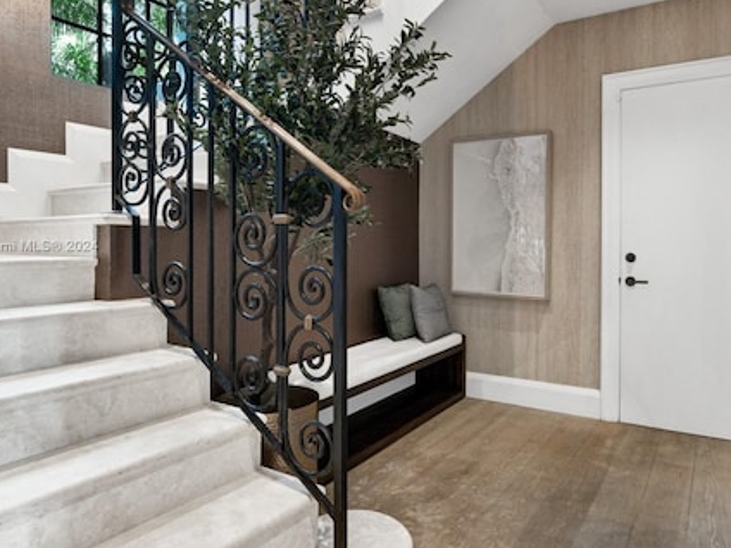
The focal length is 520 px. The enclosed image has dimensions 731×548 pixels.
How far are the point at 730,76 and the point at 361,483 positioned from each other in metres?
2.97

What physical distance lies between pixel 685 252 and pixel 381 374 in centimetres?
192

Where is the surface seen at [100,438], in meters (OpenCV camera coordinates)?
(-0.75, 0.47, 1.64)

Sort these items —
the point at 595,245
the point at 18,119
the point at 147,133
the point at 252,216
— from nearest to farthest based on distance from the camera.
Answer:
1. the point at 252,216
2. the point at 147,133
3. the point at 18,119
4. the point at 595,245

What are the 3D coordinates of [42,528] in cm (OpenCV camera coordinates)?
(-71, 57, 131)

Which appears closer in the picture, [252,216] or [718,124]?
[252,216]

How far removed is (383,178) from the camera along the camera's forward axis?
12.0 ft

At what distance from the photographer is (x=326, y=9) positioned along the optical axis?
187 cm

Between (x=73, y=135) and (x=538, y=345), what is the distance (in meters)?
2.98

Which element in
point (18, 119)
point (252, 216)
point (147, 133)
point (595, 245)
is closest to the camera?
point (252, 216)

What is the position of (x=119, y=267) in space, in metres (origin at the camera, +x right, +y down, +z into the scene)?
(-0.91, -0.03, 2.10)

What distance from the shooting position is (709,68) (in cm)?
275

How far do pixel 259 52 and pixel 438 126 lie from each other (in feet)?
6.90

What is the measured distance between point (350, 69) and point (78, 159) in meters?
1.63

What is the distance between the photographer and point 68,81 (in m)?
2.82

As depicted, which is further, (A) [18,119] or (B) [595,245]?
(B) [595,245]

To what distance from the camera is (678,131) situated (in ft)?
9.41

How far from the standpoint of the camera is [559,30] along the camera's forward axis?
327 cm

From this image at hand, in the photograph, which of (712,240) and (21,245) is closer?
(21,245)

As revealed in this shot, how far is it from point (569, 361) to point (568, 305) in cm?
36

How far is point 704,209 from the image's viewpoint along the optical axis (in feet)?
9.24

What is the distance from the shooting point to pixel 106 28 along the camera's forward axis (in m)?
3.06

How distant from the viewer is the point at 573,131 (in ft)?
10.7
